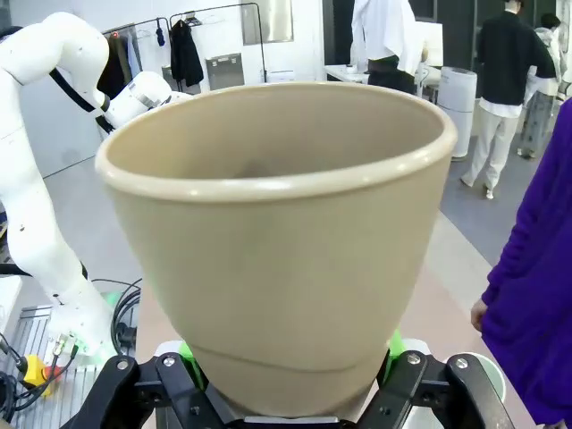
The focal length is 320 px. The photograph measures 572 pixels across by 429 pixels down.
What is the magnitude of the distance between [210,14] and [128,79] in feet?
3.68

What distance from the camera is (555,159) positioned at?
43.1 centimetres

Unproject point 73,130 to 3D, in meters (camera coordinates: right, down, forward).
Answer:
(-2.510, -1.084, 3.062)

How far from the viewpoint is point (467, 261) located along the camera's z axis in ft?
5.63

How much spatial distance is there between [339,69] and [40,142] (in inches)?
137.01

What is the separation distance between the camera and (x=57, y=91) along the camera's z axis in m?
2.73

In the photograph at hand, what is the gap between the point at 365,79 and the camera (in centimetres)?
245.0

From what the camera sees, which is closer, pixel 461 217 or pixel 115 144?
pixel 115 144

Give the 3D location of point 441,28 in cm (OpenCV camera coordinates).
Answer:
(127.6, -165.9, 219.5)

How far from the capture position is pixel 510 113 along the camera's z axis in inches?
71.78

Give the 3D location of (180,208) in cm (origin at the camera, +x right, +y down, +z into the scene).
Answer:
(-1.7, -0.2, 4.9)

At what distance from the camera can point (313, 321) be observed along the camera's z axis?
0.204 ft

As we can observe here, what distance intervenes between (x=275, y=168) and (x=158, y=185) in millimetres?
74

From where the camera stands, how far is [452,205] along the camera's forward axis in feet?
7.10

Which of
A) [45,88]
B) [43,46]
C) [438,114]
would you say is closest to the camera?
[438,114]

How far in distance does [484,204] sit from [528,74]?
1040mm

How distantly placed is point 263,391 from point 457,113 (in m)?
2.92

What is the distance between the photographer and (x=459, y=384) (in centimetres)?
8.0

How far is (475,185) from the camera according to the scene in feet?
7.76

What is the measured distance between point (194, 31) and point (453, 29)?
339.0cm

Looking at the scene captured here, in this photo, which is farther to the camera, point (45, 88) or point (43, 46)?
point (45, 88)

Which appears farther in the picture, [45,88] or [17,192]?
[45,88]

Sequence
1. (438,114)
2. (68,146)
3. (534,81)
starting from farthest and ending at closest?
(68,146)
(534,81)
(438,114)
